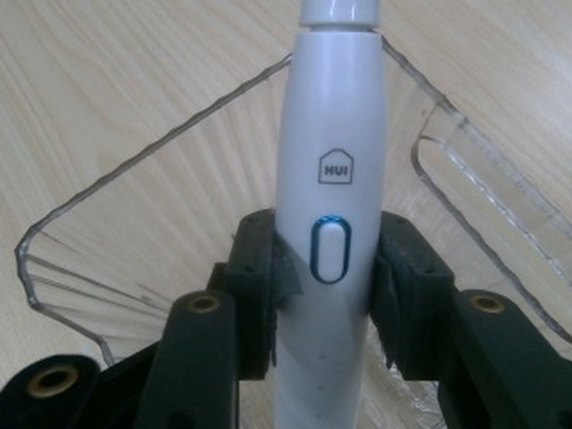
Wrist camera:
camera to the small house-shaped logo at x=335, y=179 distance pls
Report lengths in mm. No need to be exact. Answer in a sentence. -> The camera is separated from the small house-shaped logo at x=335, y=179 by 81 mm.
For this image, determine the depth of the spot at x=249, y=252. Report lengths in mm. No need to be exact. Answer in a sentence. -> The picture puts the spot at x=249, y=252 at a depth of 81 mm.
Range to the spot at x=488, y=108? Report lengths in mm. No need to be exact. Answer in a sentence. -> The depth of the spot at x=488, y=108 is 215 mm.
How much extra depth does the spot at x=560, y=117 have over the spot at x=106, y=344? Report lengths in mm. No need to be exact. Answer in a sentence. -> How much farther the spot at x=560, y=117 is than the spot at x=106, y=344 from the camera: 37 mm.
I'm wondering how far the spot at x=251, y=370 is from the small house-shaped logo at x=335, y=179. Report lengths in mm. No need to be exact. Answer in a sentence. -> The small house-shaped logo at x=335, y=179 and the spot at x=251, y=370 are 42 mm apart.
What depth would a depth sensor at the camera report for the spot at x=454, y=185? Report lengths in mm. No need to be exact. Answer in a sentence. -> Measured from the camera, the spot at x=454, y=185 is 199 mm away.
